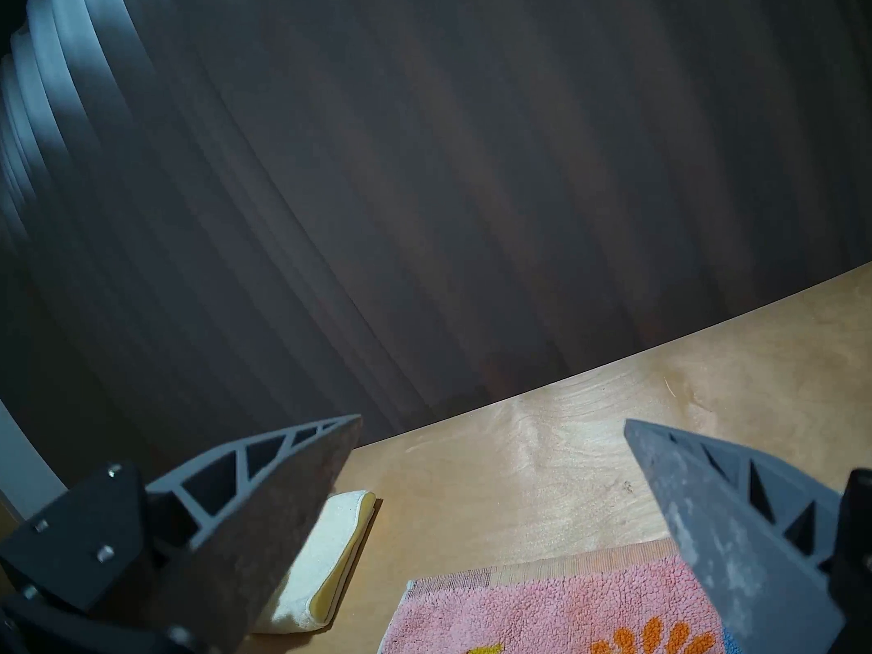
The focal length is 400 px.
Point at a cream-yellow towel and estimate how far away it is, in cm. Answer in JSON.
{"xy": [303, 601], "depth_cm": 37.1}
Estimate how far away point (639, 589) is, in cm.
24.6
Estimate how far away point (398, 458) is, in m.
0.556
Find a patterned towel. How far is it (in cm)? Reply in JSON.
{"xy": [615, 632], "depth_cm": 22.8}
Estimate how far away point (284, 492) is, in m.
0.075
